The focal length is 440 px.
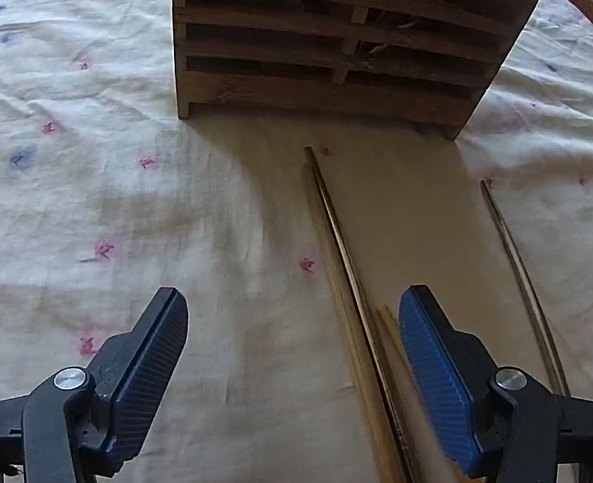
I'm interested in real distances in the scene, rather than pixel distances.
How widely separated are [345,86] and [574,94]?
0.674 feet

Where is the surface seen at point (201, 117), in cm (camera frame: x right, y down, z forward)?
(-4.3, -5.5, 18.8)

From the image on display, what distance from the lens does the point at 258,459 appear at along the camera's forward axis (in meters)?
0.125

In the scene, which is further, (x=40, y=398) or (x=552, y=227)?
(x=552, y=227)

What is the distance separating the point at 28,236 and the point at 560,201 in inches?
9.87

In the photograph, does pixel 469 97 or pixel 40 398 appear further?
pixel 469 97

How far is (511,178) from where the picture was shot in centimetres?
20.5

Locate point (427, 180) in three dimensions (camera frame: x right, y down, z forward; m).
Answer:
(0.060, -0.027, 0.193)

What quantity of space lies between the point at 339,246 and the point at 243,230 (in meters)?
0.037

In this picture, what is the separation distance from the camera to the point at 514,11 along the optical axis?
145 mm

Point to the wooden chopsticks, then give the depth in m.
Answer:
(354, 341), 0.149 m

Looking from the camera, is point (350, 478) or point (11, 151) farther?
point (11, 151)

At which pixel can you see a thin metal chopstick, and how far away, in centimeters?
(520, 277), 17.5 centimeters

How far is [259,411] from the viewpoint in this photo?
0.132 m

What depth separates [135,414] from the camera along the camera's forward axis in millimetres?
81

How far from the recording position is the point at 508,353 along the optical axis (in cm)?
15.7

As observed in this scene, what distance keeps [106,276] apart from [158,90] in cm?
9.6

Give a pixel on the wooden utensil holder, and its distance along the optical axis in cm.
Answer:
(346, 0), 14.1 cm

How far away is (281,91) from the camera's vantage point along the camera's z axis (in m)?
0.179

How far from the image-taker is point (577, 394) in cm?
15.1
